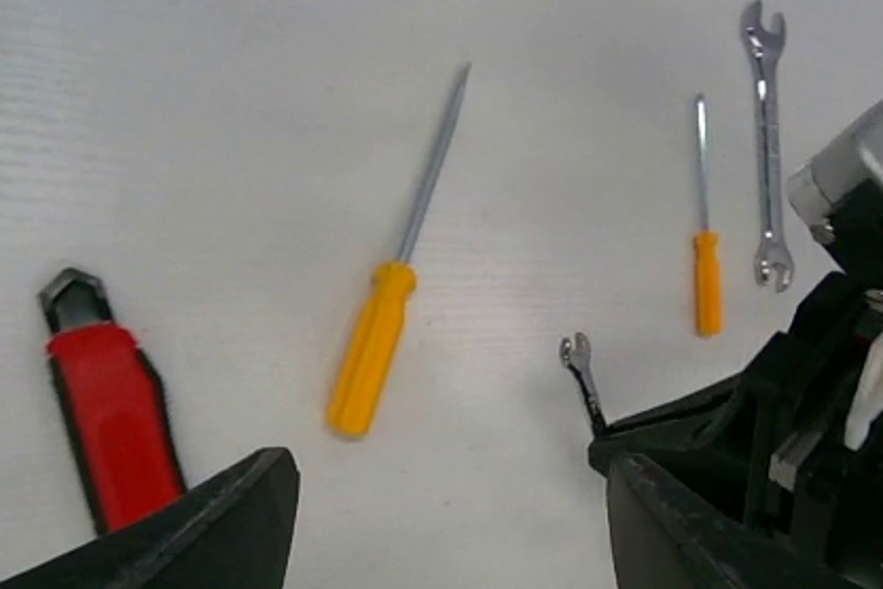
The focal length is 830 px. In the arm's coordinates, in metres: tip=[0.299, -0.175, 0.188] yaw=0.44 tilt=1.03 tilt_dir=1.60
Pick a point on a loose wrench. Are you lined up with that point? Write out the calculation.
Loose wrench: pixel (765, 138)
Spot straight below the gripper: (203, 428)
Gap right in the image ≈ 0.281 m
Gap up in the image ≈ 0.145 m
Image right, in the arm's axes = (cos(yaw), sin(yaw)) = (cos(0.44), sin(0.44)) = (0.905, 0.426)
Image up, in the arm's axes = (-sin(yaw), cos(yaw)) = (-0.426, 0.905)
Move = gap right · image right + gap up · image up = 0.281 · (0.905, 0.426) + 0.145 · (-0.426, 0.905) = (0.193, 0.251) m
Goal = tip + move = (0.299, -0.175) + (0.193, 0.251) = (0.492, 0.076) m
Distance to move = √(0.193² + 0.251²) = 0.317 m
Lined up (within 0.02 m)? 0.317 ≥ 0.02, so no
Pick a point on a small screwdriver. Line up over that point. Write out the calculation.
Small screwdriver: pixel (706, 255)
Spot straight below the gripper: (203, 428)
Gap right in the image ≈ 0.234 m
Gap up in the image ≈ 0.080 m
Image right, in the arm's axes = (cos(yaw), sin(yaw)) = (cos(0.44), sin(0.44)) = (0.905, 0.426)
Image up, in the arm's axes = (-sin(yaw), cos(yaw)) = (-0.426, 0.905)
Move = gap right · image right + gap up · image up = 0.234 · (0.905, 0.426) + 0.080 · (-0.426, 0.905) = (0.178, 0.172) m
Goal = tip + move = (0.299, -0.175) + (0.178, 0.172) = (0.477, -0.003) m
Distance to move = √(0.178² + 0.172²) = 0.248 m
Lined up already (within 0.02 m)? 0.248 ≥ 0.02, so no
